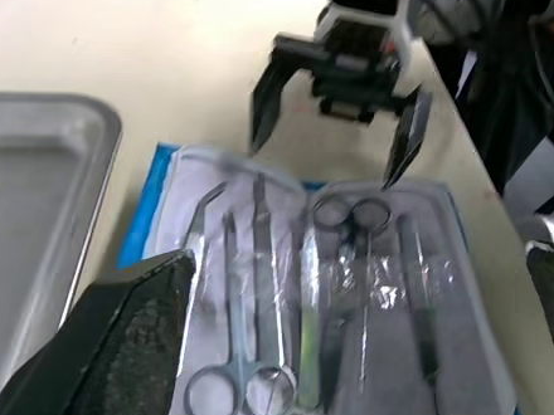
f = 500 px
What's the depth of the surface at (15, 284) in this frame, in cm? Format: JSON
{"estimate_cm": 26.1}
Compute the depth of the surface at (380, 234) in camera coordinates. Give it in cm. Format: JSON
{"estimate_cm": 27.8}
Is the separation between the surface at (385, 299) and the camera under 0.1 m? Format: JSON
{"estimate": false}
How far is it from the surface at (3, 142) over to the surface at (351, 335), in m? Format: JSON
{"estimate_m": 0.267}
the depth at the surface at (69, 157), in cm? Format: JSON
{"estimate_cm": 33.2}
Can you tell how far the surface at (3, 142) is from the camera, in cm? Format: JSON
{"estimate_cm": 34.6}
